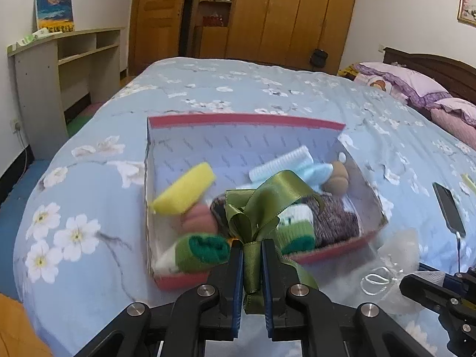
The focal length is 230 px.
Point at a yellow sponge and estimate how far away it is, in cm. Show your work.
Location: (184, 195)
Opposite edges: (174, 181), (195, 204)
Size in the image = √((195 - 174)² + (204 - 181)²) = 31 px
Actual size ≈ 3.2 cm
Distance = focal length × actual size / size in the image = 230 × 3.2 / 31 = 23.7 cm
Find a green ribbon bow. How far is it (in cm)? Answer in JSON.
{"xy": [265, 206], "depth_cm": 13.1}
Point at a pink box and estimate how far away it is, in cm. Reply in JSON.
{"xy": [243, 121], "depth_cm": 27.4}
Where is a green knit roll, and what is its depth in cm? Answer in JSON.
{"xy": [202, 250], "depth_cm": 17.7}
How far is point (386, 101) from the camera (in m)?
1.083
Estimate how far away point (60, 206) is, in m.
0.217
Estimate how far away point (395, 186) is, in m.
0.393
